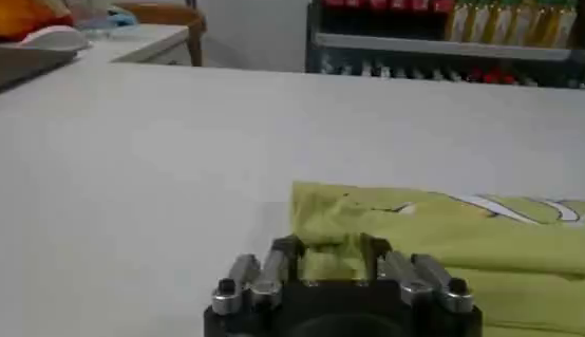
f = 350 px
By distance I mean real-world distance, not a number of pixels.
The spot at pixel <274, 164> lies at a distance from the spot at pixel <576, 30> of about one thousand three hundred eighty-three millimetres.
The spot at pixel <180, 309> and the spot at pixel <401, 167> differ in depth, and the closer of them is the spot at pixel <180, 309>.
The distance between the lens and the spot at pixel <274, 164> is two hundred ninety-six millimetres.
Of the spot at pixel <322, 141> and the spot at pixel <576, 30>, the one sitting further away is the spot at pixel <576, 30>.
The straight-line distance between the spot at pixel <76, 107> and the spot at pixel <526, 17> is one thousand three hundred forty millimetres.
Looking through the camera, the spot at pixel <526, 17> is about one thousand one hundred twenty-five millimetres away.
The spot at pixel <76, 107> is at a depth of three hundred ninety-three millimetres.
